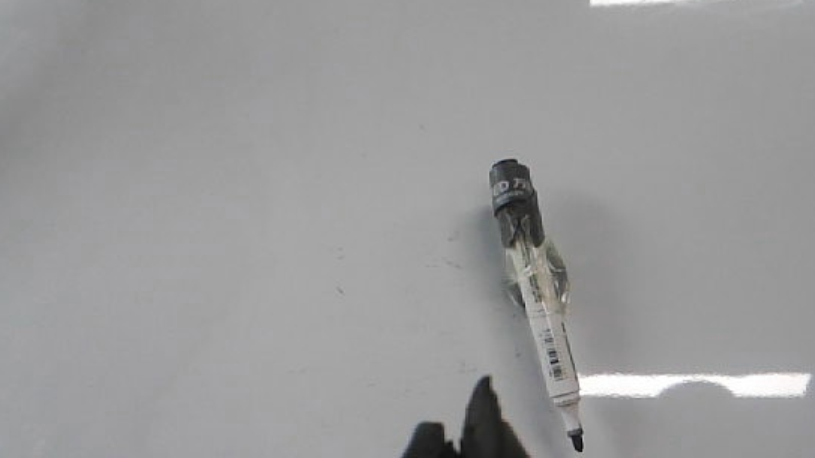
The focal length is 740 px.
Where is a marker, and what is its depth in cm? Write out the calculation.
Location: (536, 263)
Opposite edges: (504, 159), (579, 405)
Apparent size = sqrt((579 - 504)**2 + (405 - 159)**2) = 257 px
True size ~ 11.8 cm
Distance from the camera = focal length * true size / apparent size = 740 * 11.8 / 257 = 34.0 cm
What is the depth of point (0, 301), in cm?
37.1
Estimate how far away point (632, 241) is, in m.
0.364
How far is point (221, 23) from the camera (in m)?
0.392
